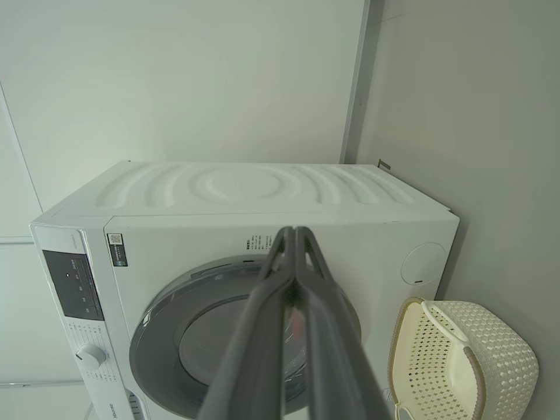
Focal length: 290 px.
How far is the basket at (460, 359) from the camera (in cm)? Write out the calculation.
True size ≈ 27.5 cm
Endpoints: (389, 359), (536, 359)
Size in the image = 536 − 389 = 147 px
Distance = focal length × true size ÷ size in the image = 290 × 27.5 ÷ 147 = 54.3 cm
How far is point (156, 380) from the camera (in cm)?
52.7
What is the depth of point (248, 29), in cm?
82.1
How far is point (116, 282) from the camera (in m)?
0.459
